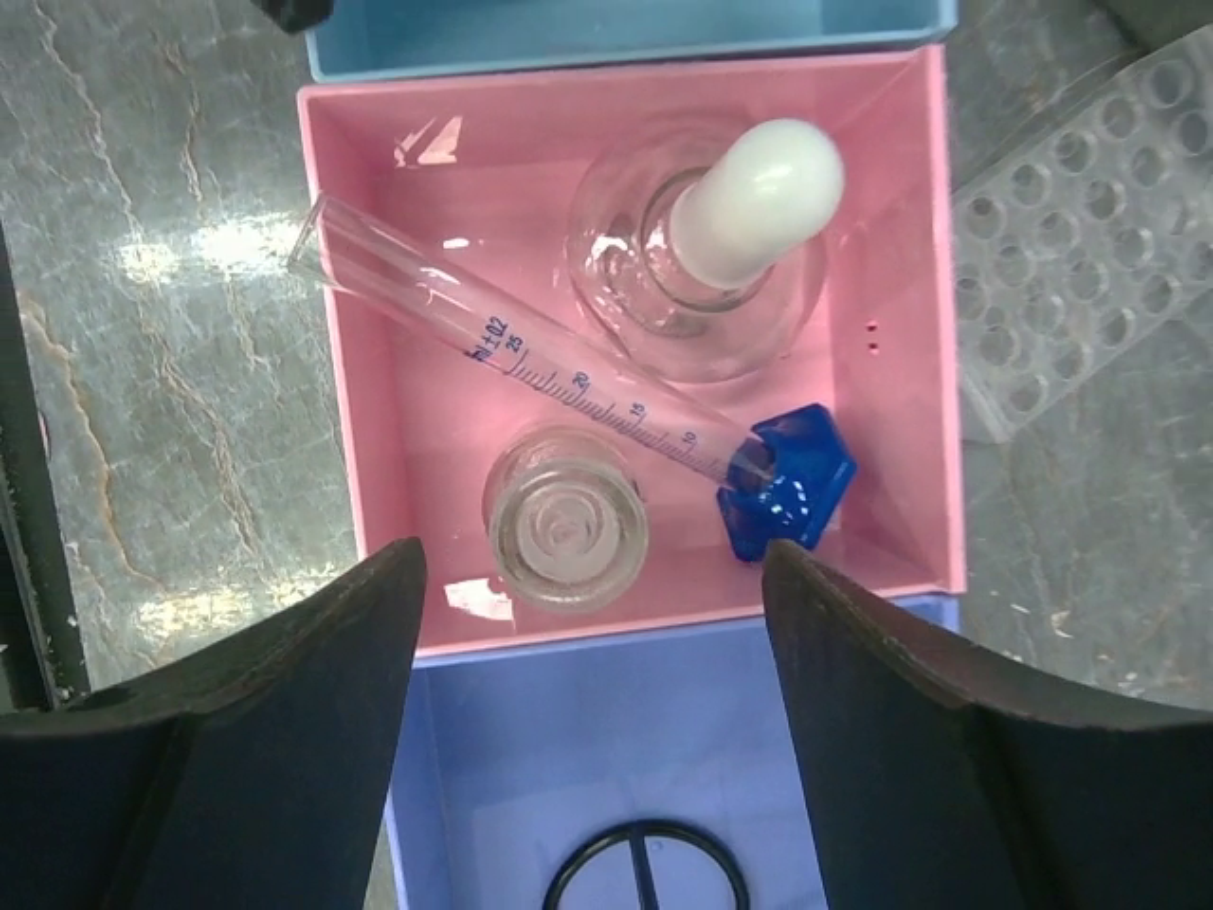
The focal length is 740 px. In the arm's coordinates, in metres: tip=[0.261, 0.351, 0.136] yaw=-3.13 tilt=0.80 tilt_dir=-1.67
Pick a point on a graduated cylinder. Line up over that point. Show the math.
Graduated cylinder: pixel (567, 389)
Where the gripper would land: (581, 533)
Error right in the image ~ -0.002 m
Error up in the image ~ 0.035 m
Image right, in the arm's axes = (cos(yaw), sin(yaw)) = (cos(-3.13), sin(-3.13)) = (-1.000, -0.012)
Image up, in the arm's axes = (-sin(yaw), cos(yaw)) = (0.012, -1.000)
Move = error right * image right + error up * image up = -0.002 * (-1.000, -0.012) + 0.035 * (0.012, -1.000) = (0.002, -0.035) m
New position = tip + move = (0.261, 0.351) + (0.002, -0.035) = (0.263, 0.316) m
Length of the move = sqrt(0.002**2 + (-0.035)**2) = 0.035 m
Lined up before the move (within 0.02 m)? 0.035 >= 0.02, so no
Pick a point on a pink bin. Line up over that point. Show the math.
Pink bin: pixel (380, 493)
Where the gripper would land: (581, 533)
Error right in the image ~ -0.056 m
Error up in the image ~ 0.006 m
Image right, in the arm's axes = (cos(yaw), sin(yaw)) = (cos(-3.13), sin(-3.13)) = (-1.000, -0.012)
Image up, in the arm's axes = (-sin(yaw), cos(yaw)) = (0.012, -1.000)
Move = error right * image right + error up * image up = -0.056 * (-1.000, -0.012) + 0.006 * (0.012, -1.000) = (0.056, -0.005) m
New position = tip + move = (0.261, 0.351) + (0.056, -0.005) = (0.317, 0.346) m
Length of the move = sqrt(0.056**2 + (-0.005)**2) = 0.056 m
Lined up before the move (within 0.02 m)? 0.056 >= 0.02, so no
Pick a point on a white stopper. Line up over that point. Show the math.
White stopper: pixel (749, 200)
Where the gripper would land: (581, 533)
Error right in the image ~ 0.035 m
Error up in the image ~ 0.075 m
Image right, in the arm's axes = (cos(yaw), sin(yaw)) = (cos(-3.13), sin(-3.13)) = (-1.000, -0.012)
Image up, in the arm's axes = (-sin(yaw), cos(yaw)) = (0.012, -1.000)
Move = error right * image right + error up * image up = 0.035 * (-1.000, -0.012) + 0.075 * (0.012, -1.000) = (-0.034, -0.075) m
New position = tip + move = (0.261, 0.351) + (-0.034, -0.075) = (0.227, 0.276) m
Length of the move = sqrt((-0.034)**2 + (-0.075)**2) = 0.082 m
Lined up before the move (within 0.02 m)? 0.082 >= 0.02, so no
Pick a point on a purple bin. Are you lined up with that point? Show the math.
Purple bin: pixel (495, 759)
Where the gripper would land: (581, 533)
Error right in the image ~ -0.026 m
Error up in the image ~ -0.101 m
Image right, in the arm's axes = (cos(yaw), sin(yaw)) = (cos(-3.13), sin(-3.13)) = (-1.000, -0.012)
Image up, in the arm's axes = (-sin(yaw), cos(yaw)) = (0.012, -1.000)
Move = error right * image right + error up * image up = -0.026 * (-1.000, -0.012) + (-0.101) * (0.012, -1.000) = (0.025, 0.101) m
New position = tip + move = (0.261, 0.351) + (0.025, 0.101) = (0.286, 0.452) m
Length of the move = sqrt(0.025**2 + 0.101**2) = 0.104 m
Lined up (within 0.02 m)? 0.104 >= 0.02, so no
